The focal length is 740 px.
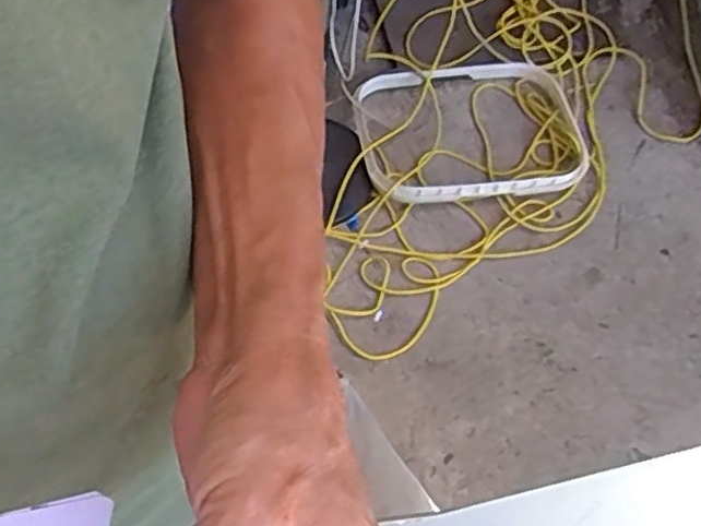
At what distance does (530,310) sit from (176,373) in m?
1.175

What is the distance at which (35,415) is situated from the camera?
10.02 inches

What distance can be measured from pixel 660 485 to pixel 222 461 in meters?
0.354

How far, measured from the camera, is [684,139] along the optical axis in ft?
5.241

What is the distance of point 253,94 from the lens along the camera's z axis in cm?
30.7

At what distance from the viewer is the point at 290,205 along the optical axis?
28.6 centimetres

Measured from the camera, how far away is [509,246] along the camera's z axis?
57.88 inches

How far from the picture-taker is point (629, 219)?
5.002 feet

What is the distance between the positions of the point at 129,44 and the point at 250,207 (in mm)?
76

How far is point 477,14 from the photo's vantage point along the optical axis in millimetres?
1710

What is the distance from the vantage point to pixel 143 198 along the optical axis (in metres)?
0.284

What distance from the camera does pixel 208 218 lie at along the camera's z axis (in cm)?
29.5

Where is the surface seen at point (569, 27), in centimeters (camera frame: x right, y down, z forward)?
(45.8, -50.8, 167.6)

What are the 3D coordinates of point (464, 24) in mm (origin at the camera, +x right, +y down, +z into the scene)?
(242, -532, 1701)

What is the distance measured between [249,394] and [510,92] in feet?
4.899

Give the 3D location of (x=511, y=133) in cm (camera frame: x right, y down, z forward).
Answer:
(32.1, -26.8, 159.3)

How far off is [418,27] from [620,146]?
49.0 cm

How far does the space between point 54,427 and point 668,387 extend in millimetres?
1286
